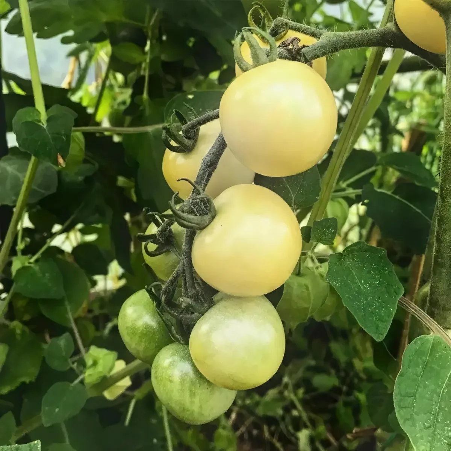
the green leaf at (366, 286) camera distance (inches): 9
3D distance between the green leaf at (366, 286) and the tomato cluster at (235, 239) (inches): 2
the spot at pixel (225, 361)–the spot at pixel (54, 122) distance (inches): 6
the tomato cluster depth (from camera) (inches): 8
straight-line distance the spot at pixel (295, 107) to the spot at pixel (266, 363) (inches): 4
